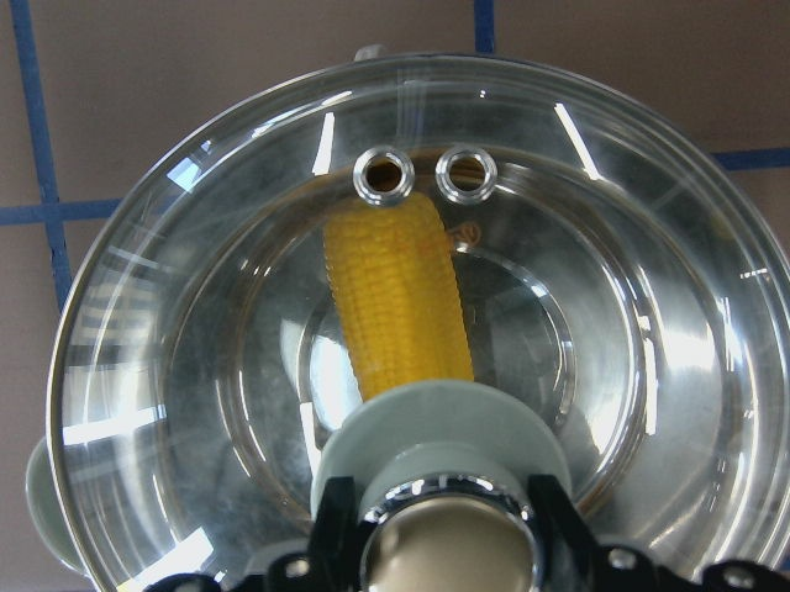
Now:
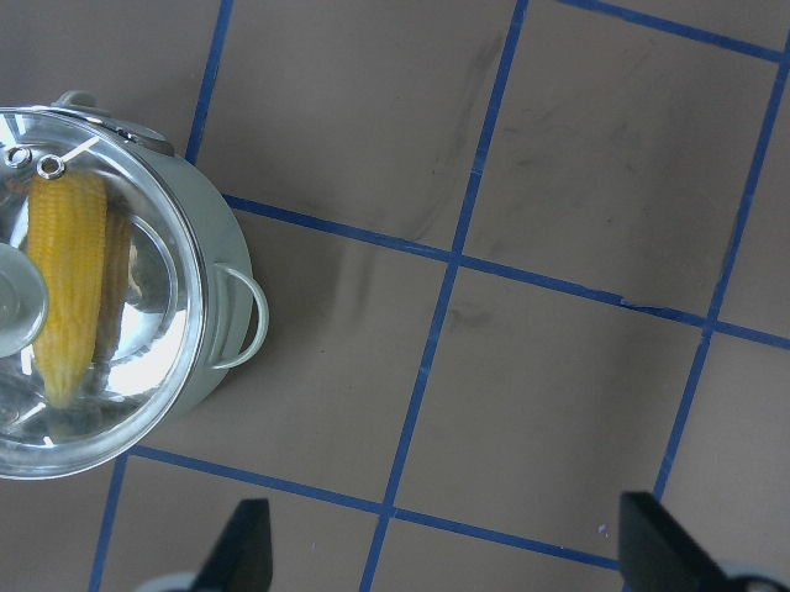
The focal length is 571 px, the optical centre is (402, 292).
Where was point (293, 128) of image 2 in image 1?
[642, 18]
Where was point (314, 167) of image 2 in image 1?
[692, 71]
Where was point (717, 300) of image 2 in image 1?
out of view
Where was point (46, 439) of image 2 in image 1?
out of view
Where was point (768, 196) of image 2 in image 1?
out of view
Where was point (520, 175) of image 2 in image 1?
out of view
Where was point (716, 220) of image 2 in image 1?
out of view
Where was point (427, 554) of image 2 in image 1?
out of view
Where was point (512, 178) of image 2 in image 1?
out of view
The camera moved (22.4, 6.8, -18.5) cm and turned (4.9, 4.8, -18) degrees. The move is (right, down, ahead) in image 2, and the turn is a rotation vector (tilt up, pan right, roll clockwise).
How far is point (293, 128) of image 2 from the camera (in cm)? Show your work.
Same point in image 1: (642, 18)
Lens distortion: small
Corrected for the turn = (642, 18) rotated by (-4.9, -4.8, 18) degrees = (642, 157)
Parallax in x = 642 - 293 = 349 px
Pixels from centre = 642 - 402 = 240 px
Depth = (focal length × move right - pixels from centre × move ahead) / parallax = (571 × 22.4 - 240 × (-18.5)) / 349 = (12790.4 - (-4440)) / 349 = 17230.4 / 349 = 49.4 cm
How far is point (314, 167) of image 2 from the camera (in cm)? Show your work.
Same point in image 1: (692, 71)
Lens distortion: small
Corrected for the turn = (692, 71) rotated by (-4.9, -4.8, 18) degrees = (672, 218)
Parallax in x = 672 - 314 = 358 px
Pixels from centre = 672 - 402 = 270 px
Depth = (focal length × move right - pixels from centre × move ahead) / parallax = (571 × 22.4 - 270 × (-18.5)) / 358 = (12790.4 - (-4995)) / 358 = 17785.4 / 358 = 49.7 cm
